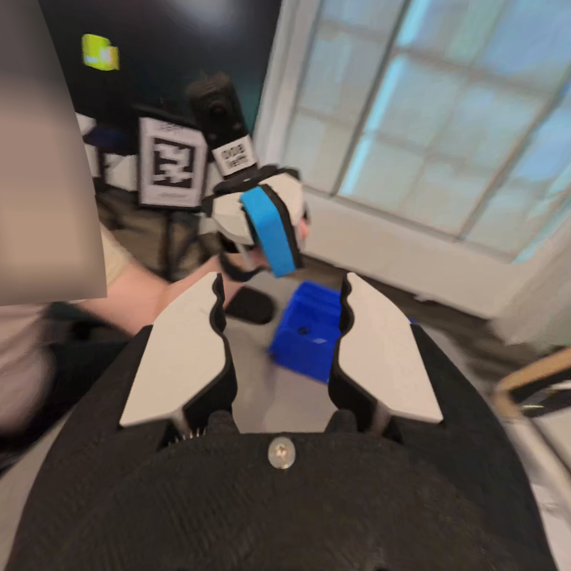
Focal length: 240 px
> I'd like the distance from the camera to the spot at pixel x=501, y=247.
~272 cm
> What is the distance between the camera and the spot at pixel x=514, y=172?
~240 cm
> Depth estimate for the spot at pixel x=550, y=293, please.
~249 cm
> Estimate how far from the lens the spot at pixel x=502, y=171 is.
~242 cm
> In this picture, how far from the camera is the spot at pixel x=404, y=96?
~229 cm
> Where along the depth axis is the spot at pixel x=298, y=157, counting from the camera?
~268 cm
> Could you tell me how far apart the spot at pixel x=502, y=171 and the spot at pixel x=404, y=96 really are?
~124 cm
